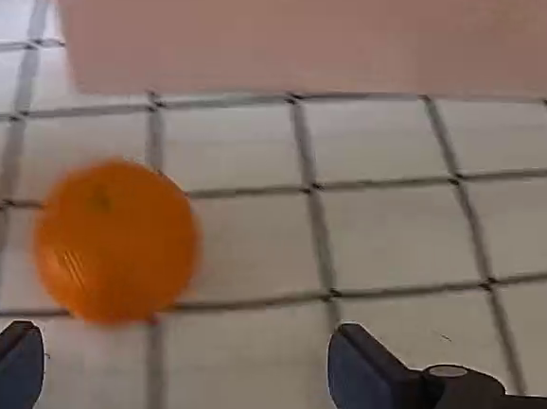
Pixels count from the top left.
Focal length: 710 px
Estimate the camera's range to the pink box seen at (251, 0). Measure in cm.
Looks like 21.0 centimeters.
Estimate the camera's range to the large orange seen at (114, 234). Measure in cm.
Looks like 16.7 centimeters.
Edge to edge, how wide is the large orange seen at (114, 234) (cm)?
Close to 4.1 centimeters.
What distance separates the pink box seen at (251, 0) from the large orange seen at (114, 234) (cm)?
roughly 8.8 centimeters
